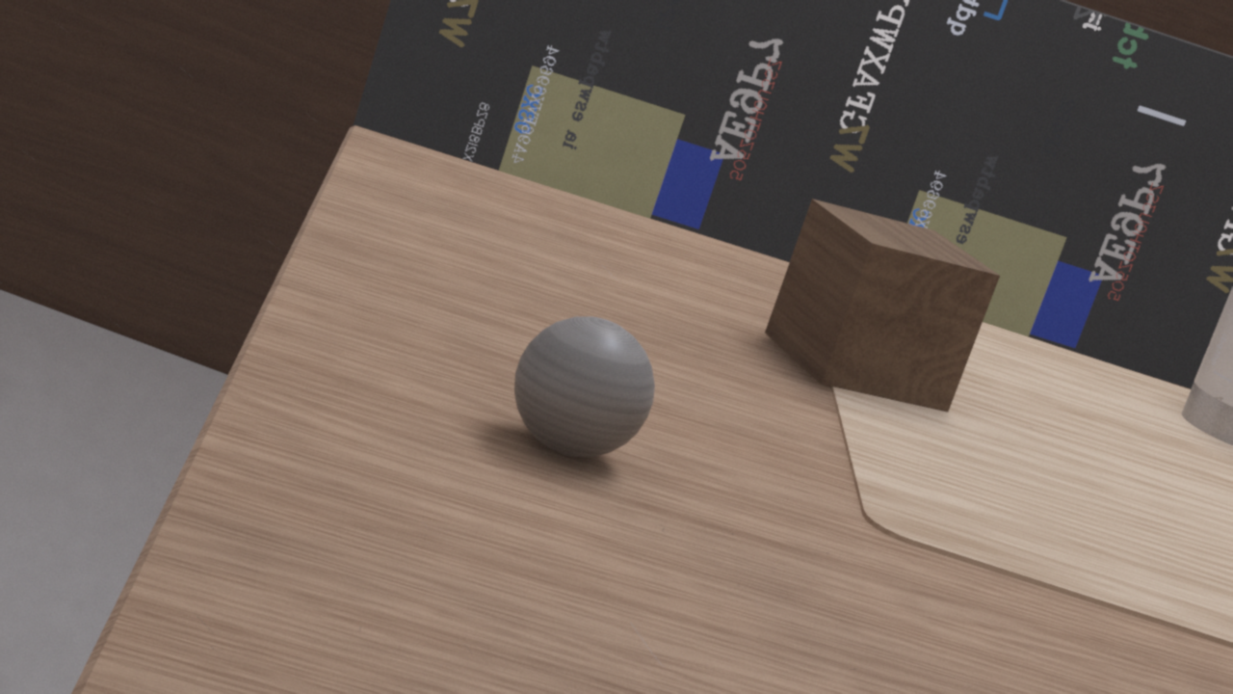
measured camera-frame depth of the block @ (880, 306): 82 centimeters
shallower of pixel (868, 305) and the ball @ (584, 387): the ball @ (584, 387)
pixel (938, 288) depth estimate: 83 centimeters
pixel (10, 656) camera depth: 244 centimeters
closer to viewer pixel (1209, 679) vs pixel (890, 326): pixel (1209, 679)
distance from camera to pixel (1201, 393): 96 centimeters
